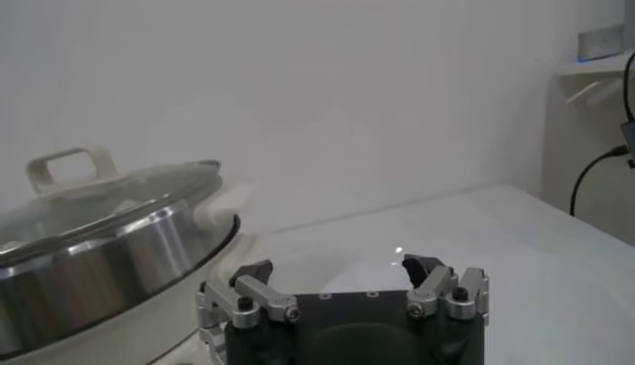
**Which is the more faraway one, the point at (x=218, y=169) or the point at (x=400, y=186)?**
the point at (x=400, y=186)

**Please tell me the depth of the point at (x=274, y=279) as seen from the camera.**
544 mm

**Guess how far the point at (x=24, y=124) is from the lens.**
686 mm

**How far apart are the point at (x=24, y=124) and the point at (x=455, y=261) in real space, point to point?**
884 mm

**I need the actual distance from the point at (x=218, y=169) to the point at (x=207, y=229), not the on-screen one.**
84 mm

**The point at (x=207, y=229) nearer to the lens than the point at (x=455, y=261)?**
yep

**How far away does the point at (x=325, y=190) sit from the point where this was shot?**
718 mm

